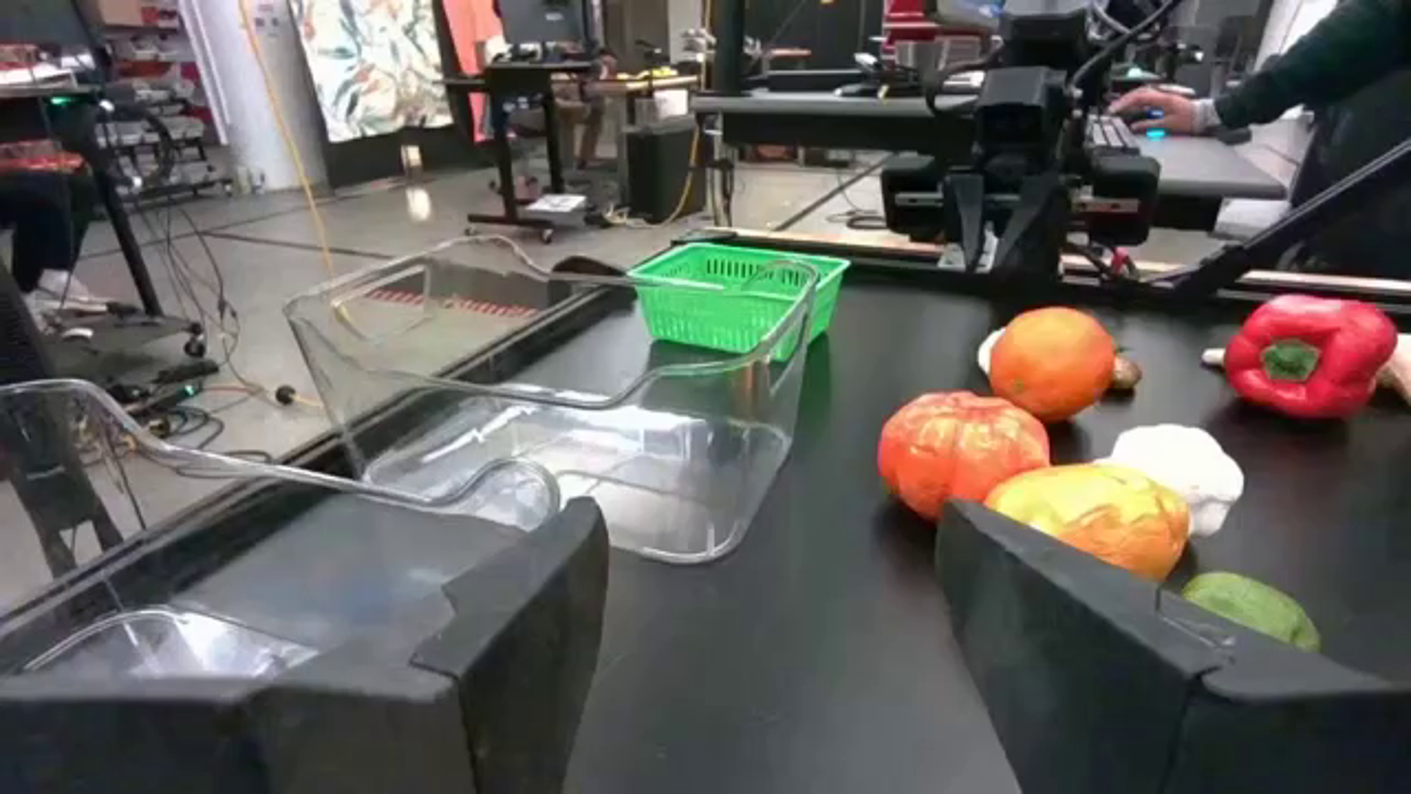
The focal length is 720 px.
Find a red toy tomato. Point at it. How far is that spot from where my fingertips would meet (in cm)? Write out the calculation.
Where the fingertips would meet: pixel (778, 529), depth: about 11.0 cm
Red toy tomato: pixel (962, 440), depth: about 33.6 cm
Ahead = object depth - fingertip depth = 33.6 - 11.0 = 22.6 cm
Right of the fingertips: about 10.8 cm
Down from the fingertips: about -0.2 cm
Straight-line distance = sqrt(ahead^2 + right^2 + down^2) = sqrt(22.6^2 + 10.8^2 + (-0.2)^2) = 25.0 cm
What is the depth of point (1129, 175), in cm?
47.5
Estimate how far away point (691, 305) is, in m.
0.557
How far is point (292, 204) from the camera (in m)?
4.443
